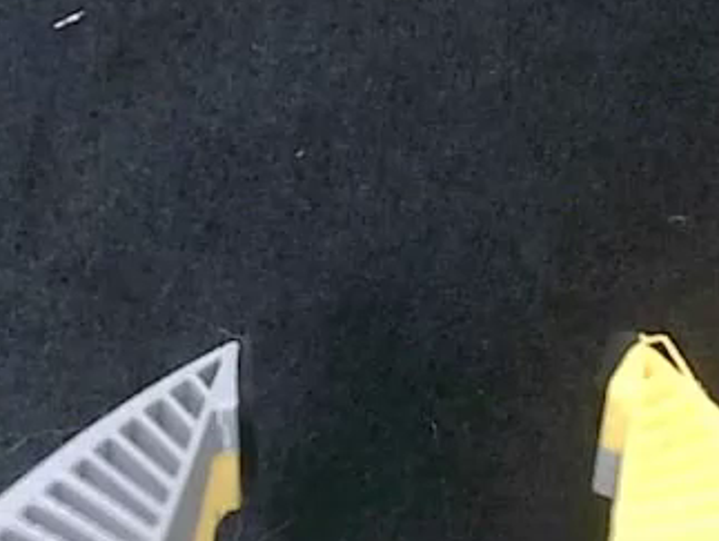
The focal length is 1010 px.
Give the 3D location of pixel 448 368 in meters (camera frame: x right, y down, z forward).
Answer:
(0.014, 0.015, 0.158)

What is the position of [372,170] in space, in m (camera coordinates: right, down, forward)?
(0.002, -0.015, 0.156)

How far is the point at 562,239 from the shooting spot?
0.530ft

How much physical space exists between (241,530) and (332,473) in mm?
16

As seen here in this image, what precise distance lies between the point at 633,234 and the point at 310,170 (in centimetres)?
5.3

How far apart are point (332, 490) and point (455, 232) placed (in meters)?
0.044

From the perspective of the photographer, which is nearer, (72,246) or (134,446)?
(134,446)

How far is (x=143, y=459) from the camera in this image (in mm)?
107

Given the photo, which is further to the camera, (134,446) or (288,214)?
(288,214)

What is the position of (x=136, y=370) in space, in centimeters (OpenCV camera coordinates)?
(-3.3, 1.5, 14.9)

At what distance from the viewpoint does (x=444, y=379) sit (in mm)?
158

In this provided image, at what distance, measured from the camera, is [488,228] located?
159 mm

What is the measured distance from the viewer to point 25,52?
0.146 m

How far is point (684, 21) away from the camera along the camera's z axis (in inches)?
6.51

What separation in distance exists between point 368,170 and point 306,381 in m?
0.034

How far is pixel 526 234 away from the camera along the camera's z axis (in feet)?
0.526

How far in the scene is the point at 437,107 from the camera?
0.158 metres

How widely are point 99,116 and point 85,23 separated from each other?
0.014m

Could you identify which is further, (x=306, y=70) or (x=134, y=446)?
(x=306, y=70)

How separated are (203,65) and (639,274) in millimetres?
76

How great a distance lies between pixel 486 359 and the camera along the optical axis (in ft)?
0.522
